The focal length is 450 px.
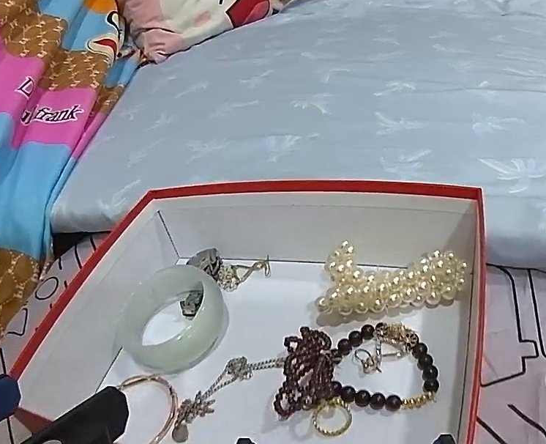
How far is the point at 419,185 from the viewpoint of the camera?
25.0 cm

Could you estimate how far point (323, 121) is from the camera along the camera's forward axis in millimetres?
410

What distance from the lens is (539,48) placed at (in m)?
0.54

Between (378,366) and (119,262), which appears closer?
(378,366)

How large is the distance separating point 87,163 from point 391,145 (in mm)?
324

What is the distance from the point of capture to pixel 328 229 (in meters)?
0.29

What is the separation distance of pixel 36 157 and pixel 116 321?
28.6cm

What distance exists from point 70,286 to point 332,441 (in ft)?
0.59

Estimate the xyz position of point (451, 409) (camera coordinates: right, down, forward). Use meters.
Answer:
(0.087, 0.090, 0.195)

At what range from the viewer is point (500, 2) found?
28.98 inches

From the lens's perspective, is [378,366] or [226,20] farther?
[226,20]

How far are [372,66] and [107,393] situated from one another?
0.48m

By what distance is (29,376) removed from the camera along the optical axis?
0.717ft

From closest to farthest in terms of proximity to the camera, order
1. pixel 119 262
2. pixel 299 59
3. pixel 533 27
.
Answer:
pixel 119 262 → pixel 299 59 → pixel 533 27

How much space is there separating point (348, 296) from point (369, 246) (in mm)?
49

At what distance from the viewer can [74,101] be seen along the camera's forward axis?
0.55m

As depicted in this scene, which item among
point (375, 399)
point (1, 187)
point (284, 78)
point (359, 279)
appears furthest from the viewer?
point (284, 78)

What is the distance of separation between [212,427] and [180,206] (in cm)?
16.0

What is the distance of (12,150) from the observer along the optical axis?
0.48 metres

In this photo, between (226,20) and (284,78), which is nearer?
(284,78)

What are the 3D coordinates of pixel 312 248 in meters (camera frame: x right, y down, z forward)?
(0.026, 0.018, 0.302)

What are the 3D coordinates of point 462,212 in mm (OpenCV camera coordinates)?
(107, -9, 246)

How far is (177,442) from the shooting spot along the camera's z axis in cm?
22.0
